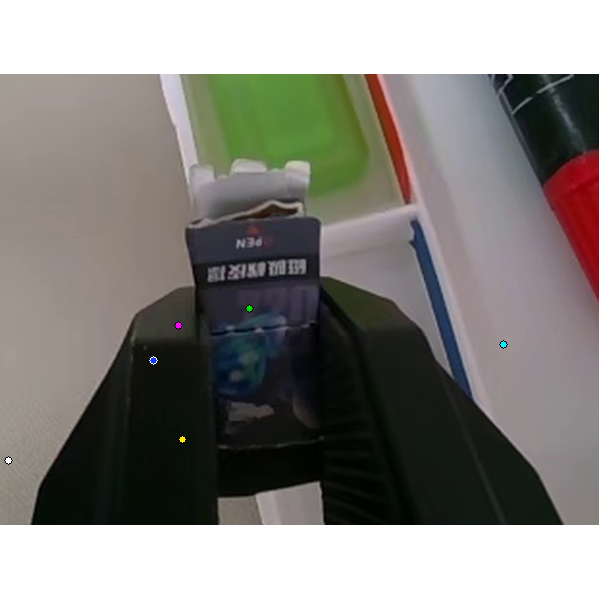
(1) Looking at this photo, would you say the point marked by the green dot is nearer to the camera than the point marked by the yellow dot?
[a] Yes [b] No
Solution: b
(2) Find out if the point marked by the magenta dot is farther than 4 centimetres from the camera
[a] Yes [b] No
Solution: a
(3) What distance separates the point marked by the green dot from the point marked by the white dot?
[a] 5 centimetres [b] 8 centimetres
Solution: b
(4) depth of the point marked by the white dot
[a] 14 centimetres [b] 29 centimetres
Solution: a
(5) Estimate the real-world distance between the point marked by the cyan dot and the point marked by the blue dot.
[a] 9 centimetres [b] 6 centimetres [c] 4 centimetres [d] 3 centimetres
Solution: a
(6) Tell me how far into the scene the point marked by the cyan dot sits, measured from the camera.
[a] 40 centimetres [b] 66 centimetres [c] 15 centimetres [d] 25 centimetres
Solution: c
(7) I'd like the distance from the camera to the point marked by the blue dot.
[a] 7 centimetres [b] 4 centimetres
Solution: a
